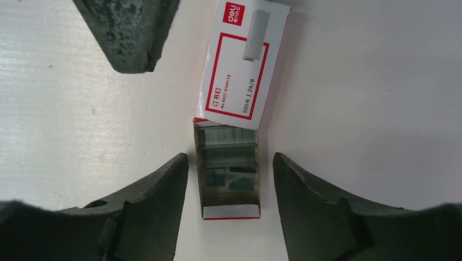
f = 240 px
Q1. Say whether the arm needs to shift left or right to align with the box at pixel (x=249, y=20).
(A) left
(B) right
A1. B

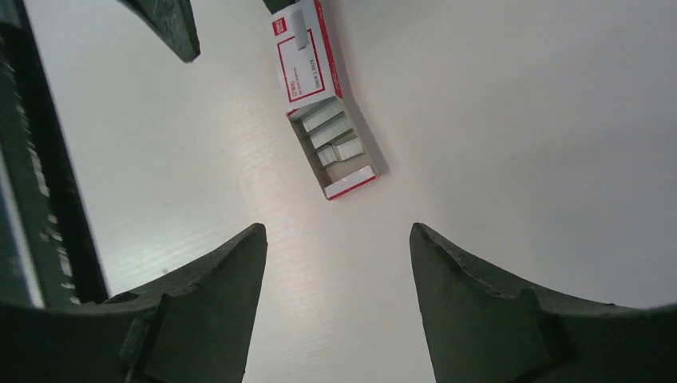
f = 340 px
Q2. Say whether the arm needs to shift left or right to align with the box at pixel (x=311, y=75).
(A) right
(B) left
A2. B

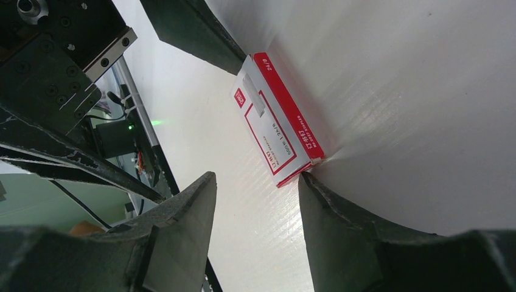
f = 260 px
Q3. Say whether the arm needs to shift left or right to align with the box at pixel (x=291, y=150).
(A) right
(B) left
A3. A

